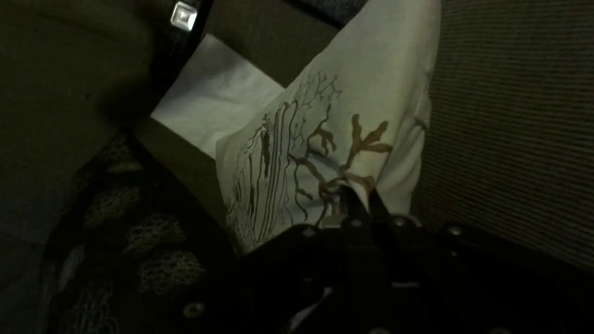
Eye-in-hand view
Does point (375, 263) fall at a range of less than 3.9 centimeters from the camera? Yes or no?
no
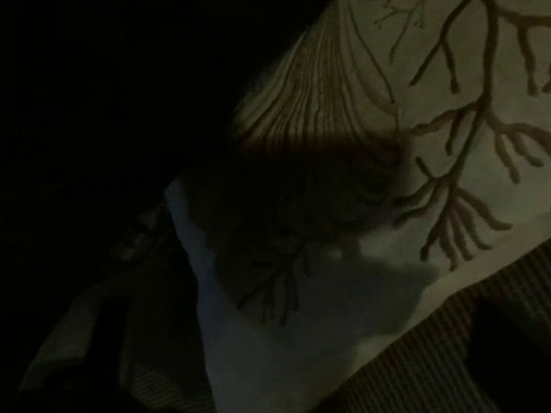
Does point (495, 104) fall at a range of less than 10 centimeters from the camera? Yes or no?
no
